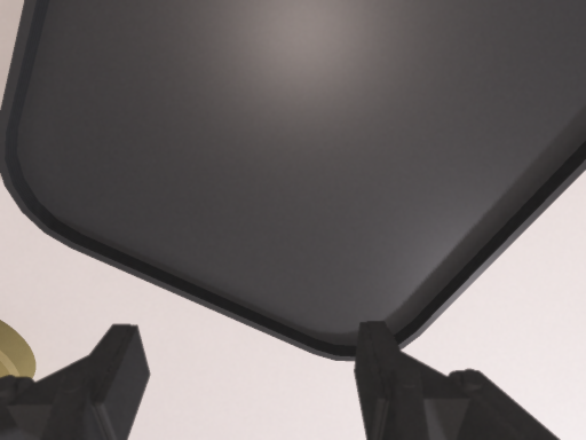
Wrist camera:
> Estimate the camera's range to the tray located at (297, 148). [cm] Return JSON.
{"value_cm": 20.5}
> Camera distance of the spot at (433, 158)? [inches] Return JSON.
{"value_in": 8.1}
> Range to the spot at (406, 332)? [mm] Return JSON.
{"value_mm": 257}
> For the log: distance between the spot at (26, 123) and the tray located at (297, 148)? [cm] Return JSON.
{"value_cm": 13.9}
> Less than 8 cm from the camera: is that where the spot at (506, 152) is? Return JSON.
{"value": false}
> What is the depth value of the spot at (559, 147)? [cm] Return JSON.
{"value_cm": 20.2}
